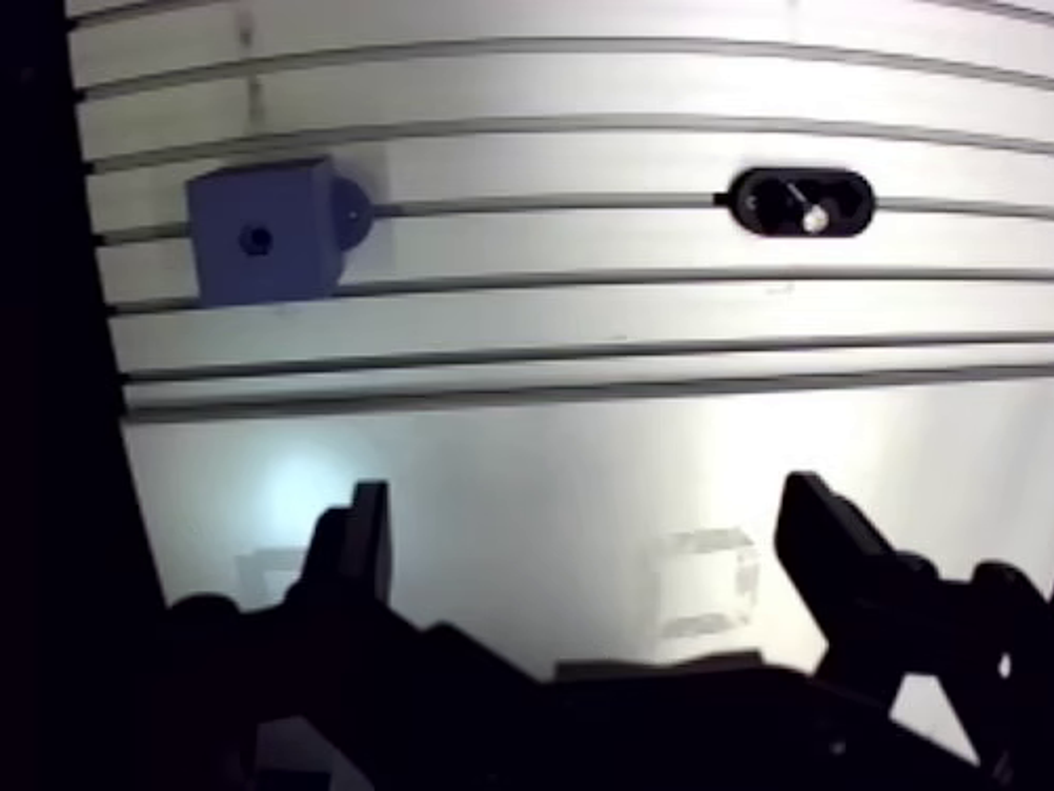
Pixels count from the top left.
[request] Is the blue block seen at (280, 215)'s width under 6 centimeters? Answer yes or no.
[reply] no
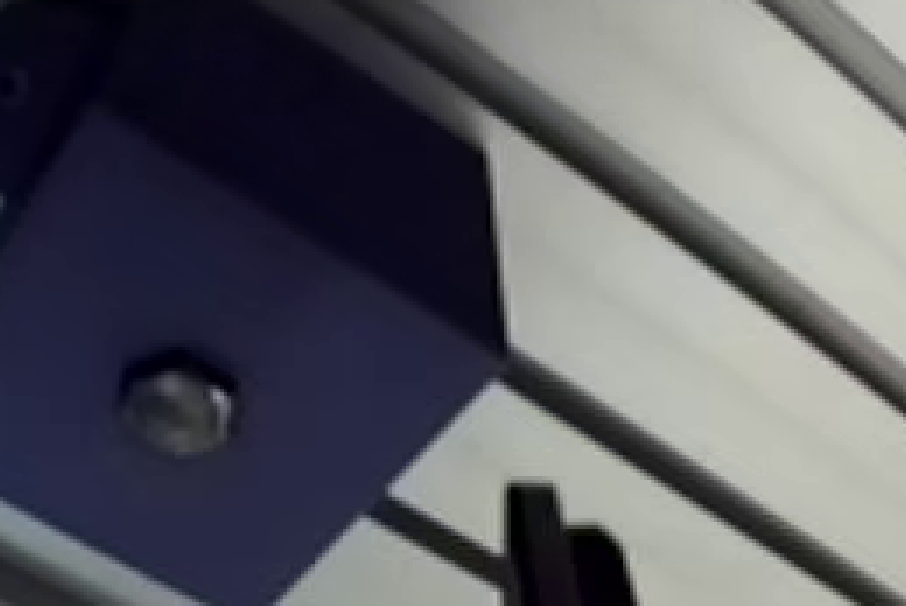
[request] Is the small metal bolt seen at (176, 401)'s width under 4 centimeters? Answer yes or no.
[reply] yes
